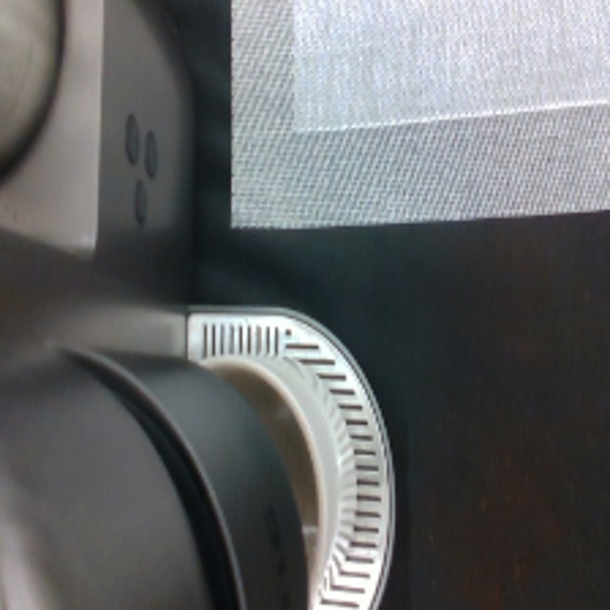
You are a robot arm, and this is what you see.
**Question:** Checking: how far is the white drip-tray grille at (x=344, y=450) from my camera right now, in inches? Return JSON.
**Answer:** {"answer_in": 14.9}

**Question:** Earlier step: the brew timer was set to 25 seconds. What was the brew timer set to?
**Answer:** It was set to 25 seconds.

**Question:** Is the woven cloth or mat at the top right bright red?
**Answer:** No, it is a pale whitish grey.

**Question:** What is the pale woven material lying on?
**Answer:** It is lying on a dark surface.

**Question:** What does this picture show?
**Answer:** It is a close view of part of a dark grey machine, which looks like a coffee maker, with a curved slotted tray, beside a pale woven cloth or mat on a dark surface.

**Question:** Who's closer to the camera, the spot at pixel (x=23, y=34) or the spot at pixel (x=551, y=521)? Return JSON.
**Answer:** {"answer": "spot at pixel (x=23, y=34)"}

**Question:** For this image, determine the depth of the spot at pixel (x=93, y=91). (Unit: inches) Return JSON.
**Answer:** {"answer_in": 12.1}

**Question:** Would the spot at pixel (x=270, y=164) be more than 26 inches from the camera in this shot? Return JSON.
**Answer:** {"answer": false}

